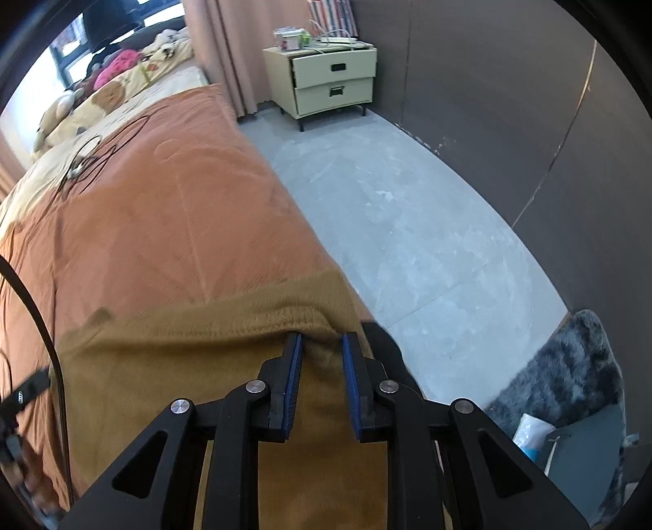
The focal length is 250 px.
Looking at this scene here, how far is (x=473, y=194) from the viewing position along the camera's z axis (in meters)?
0.914

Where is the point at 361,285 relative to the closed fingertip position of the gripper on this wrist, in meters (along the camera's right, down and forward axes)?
(0.106, 0.003, 0.598)

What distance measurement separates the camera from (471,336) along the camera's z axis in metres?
0.630

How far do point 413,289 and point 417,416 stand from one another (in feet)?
2.262

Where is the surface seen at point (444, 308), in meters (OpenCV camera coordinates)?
(0.342, 0.107, 0.677)

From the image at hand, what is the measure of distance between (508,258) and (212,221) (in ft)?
3.047

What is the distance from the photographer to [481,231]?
32.11 inches

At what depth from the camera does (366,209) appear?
87.2cm

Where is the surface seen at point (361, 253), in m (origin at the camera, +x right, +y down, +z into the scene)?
(0.114, -0.052, 0.779)

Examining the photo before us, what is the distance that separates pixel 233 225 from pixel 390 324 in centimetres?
54.9

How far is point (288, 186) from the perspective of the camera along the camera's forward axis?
37.29 inches

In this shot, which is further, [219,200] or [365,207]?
[365,207]

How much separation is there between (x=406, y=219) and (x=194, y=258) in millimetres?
773

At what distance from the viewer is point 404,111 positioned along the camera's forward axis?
3.414ft

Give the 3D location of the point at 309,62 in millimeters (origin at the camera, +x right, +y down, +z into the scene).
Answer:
(-60, -912, 863)

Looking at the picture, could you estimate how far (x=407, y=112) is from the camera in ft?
3.370

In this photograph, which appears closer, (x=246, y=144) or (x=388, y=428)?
(x=388, y=428)

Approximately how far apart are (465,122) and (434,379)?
2.997 ft

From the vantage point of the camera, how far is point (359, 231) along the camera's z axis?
0.824 meters

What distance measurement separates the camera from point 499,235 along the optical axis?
808mm

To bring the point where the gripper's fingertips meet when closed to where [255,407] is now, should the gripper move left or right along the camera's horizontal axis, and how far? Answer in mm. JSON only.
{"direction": "left", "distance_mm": 22}

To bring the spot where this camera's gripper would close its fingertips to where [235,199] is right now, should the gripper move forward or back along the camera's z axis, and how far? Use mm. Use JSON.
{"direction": "forward", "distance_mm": 101}

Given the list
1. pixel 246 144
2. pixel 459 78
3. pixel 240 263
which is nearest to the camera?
pixel 240 263

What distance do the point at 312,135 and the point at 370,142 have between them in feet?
0.919

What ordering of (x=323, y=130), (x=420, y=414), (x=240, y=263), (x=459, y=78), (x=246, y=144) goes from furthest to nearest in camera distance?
(x=323, y=130) → (x=459, y=78) → (x=246, y=144) → (x=240, y=263) → (x=420, y=414)

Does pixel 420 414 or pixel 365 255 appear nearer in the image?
pixel 420 414

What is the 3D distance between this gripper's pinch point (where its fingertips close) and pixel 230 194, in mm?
179
